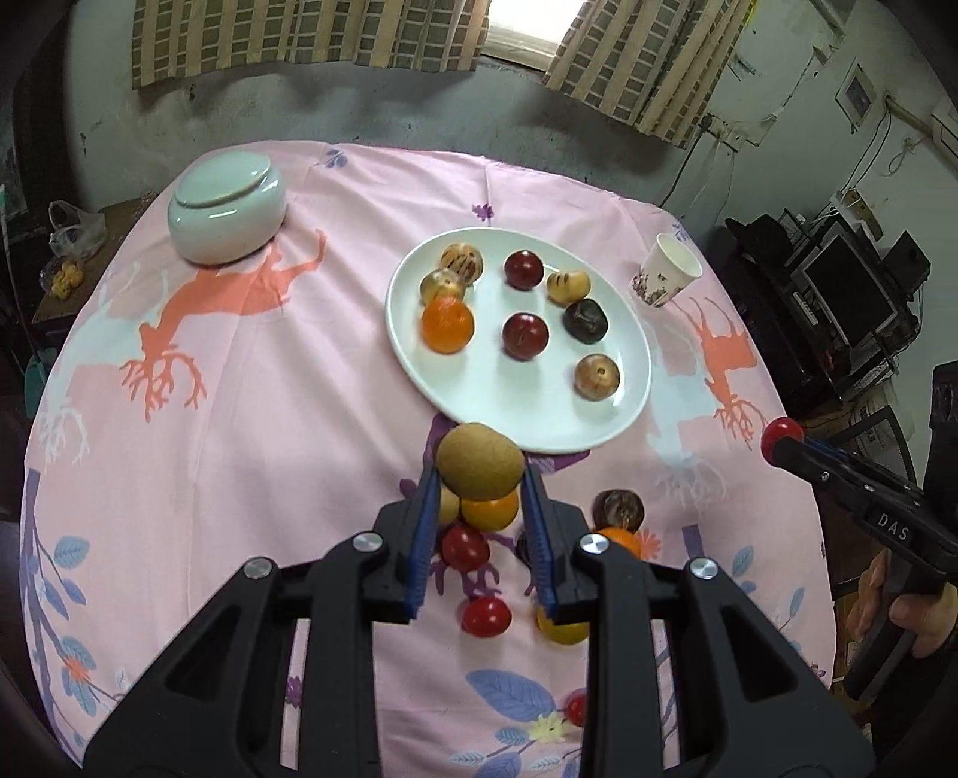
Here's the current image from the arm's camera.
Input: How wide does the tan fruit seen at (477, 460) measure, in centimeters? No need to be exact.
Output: Roughly 3 centimeters.
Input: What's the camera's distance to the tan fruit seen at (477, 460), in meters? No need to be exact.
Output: Around 0.11 meters.
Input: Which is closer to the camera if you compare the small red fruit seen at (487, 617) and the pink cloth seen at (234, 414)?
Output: Pretty sure it's the small red fruit.
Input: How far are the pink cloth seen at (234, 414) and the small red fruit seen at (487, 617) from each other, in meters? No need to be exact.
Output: ~0.23 meters
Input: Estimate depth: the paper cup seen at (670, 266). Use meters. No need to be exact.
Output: It's 0.37 meters away.
